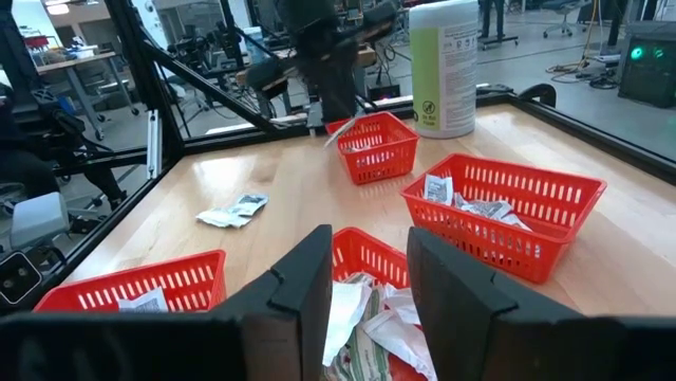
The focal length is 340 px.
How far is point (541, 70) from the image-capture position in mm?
2814

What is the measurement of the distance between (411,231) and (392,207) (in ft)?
1.092

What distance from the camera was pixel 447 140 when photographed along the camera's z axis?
597 mm

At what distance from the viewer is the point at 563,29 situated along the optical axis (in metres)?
3.823

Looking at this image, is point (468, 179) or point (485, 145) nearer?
point (468, 179)

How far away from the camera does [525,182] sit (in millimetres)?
363

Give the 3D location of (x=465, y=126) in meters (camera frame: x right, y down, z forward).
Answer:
(0.219, -0.113, 0.596)

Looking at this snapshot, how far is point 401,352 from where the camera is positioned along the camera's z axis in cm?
24.6

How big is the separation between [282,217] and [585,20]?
4589 millimetres

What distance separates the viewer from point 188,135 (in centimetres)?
79.7

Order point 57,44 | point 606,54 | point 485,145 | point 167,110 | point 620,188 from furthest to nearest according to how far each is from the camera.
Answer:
point 57,44 > point 606,54 > point 167,110 > point 485,145 > point 620,188

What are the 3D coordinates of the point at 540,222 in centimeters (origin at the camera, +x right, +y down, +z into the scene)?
(20.9, 3.2, 35.4)

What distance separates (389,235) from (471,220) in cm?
9.8

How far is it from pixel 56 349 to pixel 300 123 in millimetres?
727

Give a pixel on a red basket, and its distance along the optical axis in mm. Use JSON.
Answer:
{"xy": [377, 148], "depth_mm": 476}

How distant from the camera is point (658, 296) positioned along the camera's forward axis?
10.21 inches

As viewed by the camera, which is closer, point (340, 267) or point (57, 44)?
point (340, 267)

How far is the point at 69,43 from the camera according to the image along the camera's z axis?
3.360m
